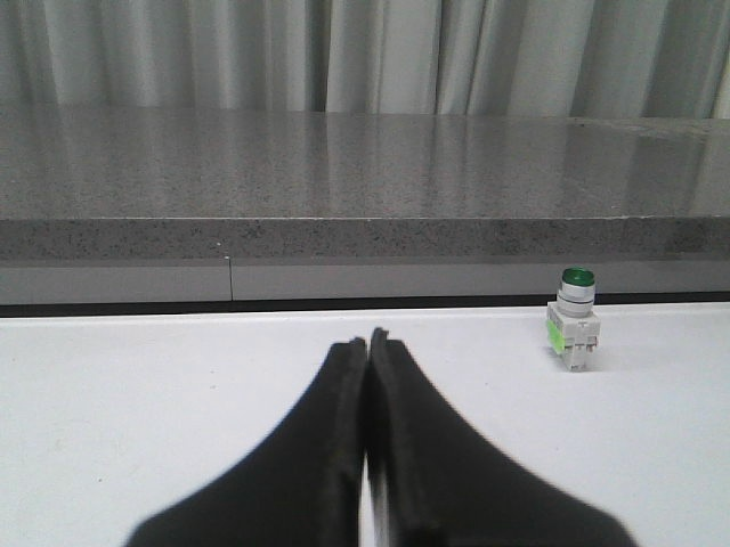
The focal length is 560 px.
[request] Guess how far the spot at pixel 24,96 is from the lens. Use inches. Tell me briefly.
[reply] I'd say 42.2 inches.
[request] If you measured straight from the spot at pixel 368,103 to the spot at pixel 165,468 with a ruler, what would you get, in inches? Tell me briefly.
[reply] Best guess: 35.7 inches.
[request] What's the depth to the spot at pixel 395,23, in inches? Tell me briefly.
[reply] About 41.8 inches.
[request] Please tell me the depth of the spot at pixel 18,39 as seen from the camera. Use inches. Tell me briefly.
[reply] Roughly 40.7 inches from the viewpoint.
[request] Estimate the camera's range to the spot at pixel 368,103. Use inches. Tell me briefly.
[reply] 44.7 inches or so.
